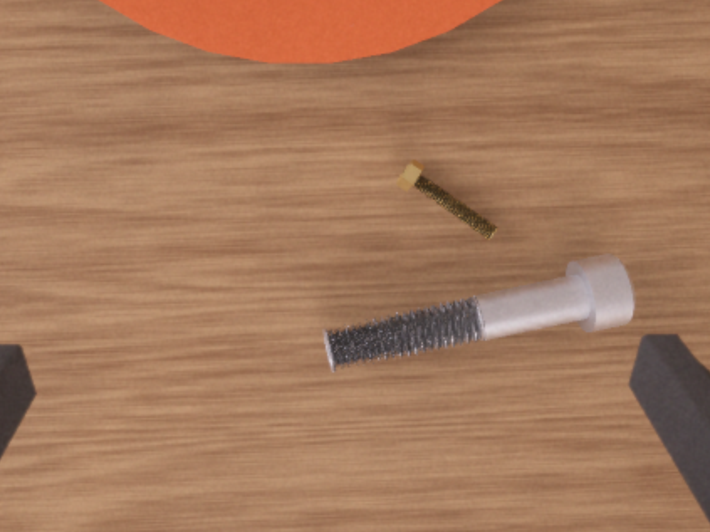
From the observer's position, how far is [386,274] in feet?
0.793

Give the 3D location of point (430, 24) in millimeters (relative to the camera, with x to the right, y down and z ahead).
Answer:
(25, -79, 225)

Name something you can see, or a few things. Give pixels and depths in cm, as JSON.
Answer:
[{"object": "bolt", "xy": [497, 314], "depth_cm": 22.3}]

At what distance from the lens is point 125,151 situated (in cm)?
23.6

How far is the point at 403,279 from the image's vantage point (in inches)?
9.53

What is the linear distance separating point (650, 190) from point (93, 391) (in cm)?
21.2

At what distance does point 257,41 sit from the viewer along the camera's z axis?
0.223 m

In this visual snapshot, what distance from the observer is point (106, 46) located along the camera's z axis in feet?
0.772

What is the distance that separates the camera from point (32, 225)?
0.236 meters

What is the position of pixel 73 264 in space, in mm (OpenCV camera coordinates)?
(-100, -1, 237)

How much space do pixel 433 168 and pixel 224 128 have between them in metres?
0.075

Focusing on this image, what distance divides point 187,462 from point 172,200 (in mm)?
94

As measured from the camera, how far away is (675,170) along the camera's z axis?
0.804 ft

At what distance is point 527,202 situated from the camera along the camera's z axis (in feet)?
0.798
